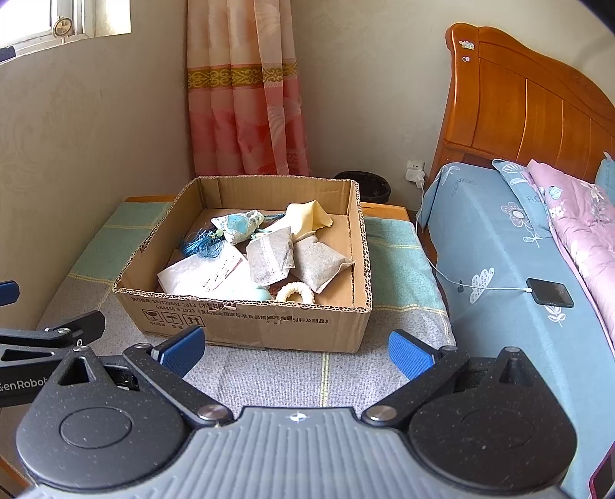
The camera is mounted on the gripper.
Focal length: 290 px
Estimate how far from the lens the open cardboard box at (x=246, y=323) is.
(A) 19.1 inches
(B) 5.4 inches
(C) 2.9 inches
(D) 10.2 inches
D

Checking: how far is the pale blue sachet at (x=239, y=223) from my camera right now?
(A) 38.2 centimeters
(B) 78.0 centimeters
A

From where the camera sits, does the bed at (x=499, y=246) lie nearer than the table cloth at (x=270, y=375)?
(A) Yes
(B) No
B

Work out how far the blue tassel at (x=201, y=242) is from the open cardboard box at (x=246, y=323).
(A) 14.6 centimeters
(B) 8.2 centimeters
A

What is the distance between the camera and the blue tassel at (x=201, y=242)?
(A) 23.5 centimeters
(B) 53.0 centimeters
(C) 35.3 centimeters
C

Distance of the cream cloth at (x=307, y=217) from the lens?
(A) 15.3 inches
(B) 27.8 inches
A

